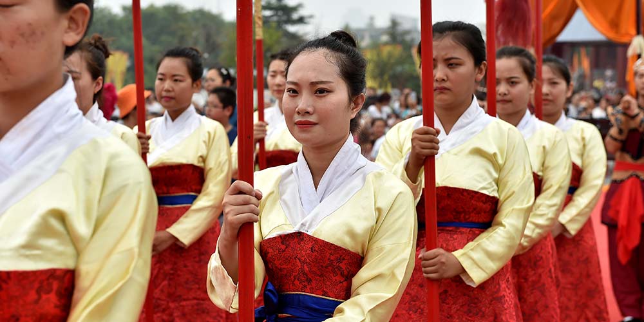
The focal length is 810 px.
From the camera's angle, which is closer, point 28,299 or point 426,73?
point 28,299

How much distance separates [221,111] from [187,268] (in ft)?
6.09

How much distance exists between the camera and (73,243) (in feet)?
4.25

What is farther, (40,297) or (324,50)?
(324,50)

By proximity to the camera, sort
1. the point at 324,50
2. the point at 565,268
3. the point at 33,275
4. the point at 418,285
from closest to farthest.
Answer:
the point at 33,275 < the point at 324,50 < the point at 418,285 < the point at 565,268

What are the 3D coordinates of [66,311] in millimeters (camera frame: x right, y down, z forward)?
(-412, 243, 1312)

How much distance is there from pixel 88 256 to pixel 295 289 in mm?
786

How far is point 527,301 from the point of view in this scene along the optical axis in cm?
327

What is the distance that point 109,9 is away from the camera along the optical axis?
1180 inches

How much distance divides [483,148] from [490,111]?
312 mm

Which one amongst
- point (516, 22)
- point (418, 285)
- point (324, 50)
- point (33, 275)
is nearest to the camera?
point (33, 275)

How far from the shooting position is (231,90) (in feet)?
17.6

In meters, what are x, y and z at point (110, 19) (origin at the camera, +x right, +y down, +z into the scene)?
(-7.19, -4.81, 27.64)

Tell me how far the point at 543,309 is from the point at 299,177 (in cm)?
154

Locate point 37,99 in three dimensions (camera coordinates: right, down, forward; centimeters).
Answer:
(-48, -10, 137)

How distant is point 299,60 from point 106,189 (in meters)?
0.87

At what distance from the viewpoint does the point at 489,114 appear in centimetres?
297

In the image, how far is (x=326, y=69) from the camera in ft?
6.74

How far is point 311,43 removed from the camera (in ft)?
7.11

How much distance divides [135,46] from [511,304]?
1.52m

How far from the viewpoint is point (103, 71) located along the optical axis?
321 centimetres

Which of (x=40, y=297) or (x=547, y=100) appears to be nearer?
(x=40, y=297)

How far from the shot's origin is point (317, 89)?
2.03 meters
